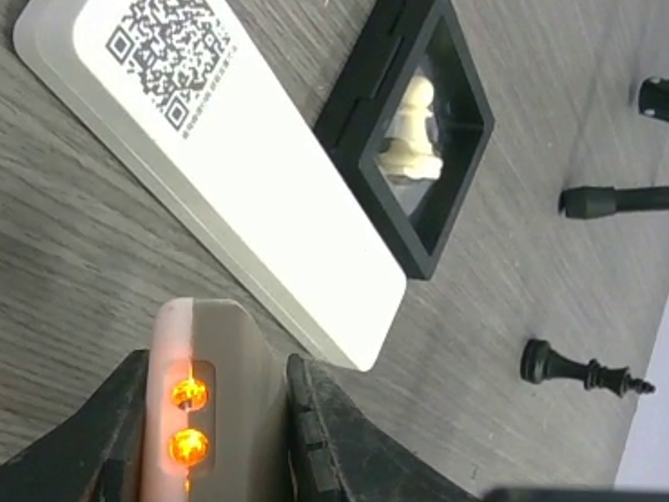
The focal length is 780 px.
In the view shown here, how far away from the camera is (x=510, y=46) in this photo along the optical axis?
0.355m

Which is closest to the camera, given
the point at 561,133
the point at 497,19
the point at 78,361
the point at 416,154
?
the point at 78,361

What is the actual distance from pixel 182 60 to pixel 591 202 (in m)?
0.332

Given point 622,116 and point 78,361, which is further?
point 622,116

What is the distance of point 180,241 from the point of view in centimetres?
19.4

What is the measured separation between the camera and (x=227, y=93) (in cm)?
16.8

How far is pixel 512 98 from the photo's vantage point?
14.40 inches

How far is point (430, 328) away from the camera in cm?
33.2

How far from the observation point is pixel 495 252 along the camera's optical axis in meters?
0.381

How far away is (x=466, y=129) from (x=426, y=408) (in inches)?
4.86

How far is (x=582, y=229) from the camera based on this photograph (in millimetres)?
500

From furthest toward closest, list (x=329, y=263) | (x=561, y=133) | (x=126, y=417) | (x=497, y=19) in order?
(x=561, y=133), (x=497, y=19), (x=329, y=263), (x=126, y=417)

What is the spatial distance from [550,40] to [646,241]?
0.317 meters

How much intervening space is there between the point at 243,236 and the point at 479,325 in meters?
0.219

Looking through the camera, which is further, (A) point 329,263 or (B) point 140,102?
(A) point 329,263

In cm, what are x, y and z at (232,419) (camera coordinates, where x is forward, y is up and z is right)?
(10.7, -2.3, -1.4)

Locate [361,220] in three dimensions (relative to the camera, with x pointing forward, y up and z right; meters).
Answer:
(0.226, 0.009, 0.007)

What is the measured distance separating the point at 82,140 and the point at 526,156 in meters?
0.273

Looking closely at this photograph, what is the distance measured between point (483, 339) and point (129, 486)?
1.019ft

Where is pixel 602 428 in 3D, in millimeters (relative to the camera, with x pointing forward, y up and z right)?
(648, -142, 211)

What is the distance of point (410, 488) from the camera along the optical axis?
0.086 meters

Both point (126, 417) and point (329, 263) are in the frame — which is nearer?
point (126, 417)

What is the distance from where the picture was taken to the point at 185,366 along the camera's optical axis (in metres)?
0.110
